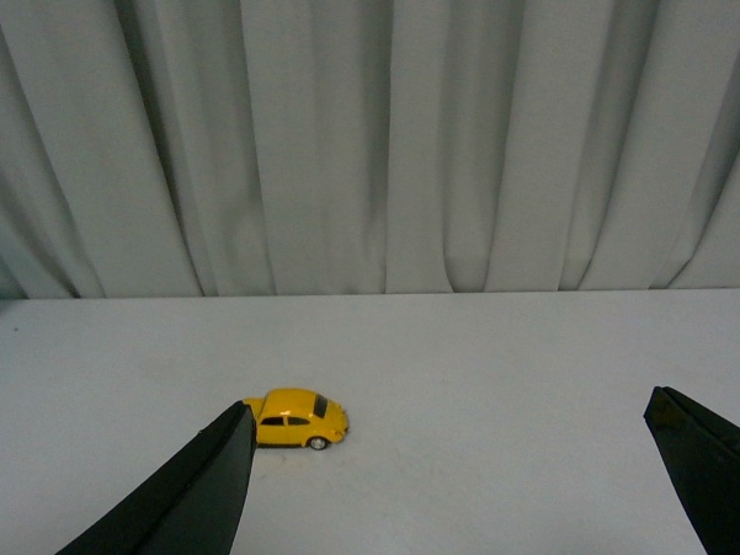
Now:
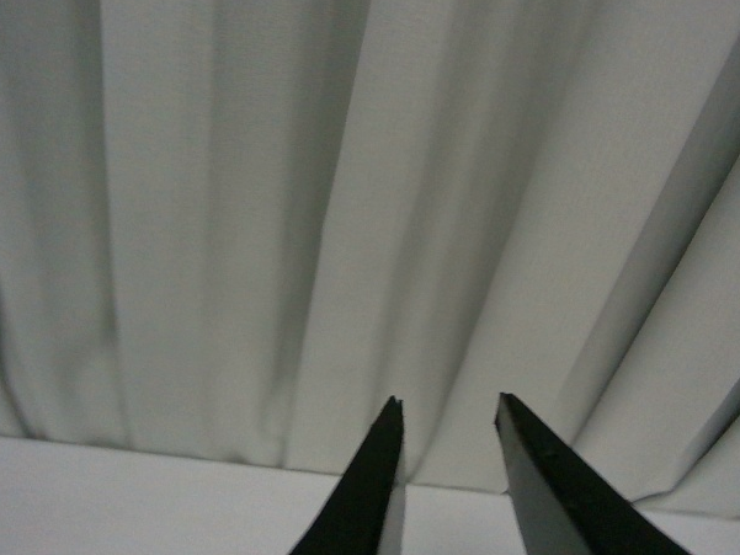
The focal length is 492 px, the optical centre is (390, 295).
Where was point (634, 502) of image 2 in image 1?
on the gripper
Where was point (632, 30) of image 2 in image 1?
out of view
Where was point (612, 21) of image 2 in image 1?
out of view
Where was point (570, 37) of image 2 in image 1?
out of view
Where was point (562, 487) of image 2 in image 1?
on the gripper
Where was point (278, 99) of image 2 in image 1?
out of view
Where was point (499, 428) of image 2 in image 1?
on the gripper
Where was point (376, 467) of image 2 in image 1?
on the gripper
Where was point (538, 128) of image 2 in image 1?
out of view
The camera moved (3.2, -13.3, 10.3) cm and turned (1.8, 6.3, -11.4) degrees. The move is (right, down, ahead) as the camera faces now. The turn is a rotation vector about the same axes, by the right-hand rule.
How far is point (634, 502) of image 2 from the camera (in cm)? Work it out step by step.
Same point in image 1: it moves with the camera, so can't triangulate
Depth: about 6.8 cm
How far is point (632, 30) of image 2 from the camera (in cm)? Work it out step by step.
Same point in image 1: out of view, so can't triangulate
Depth: about 24.5 cm
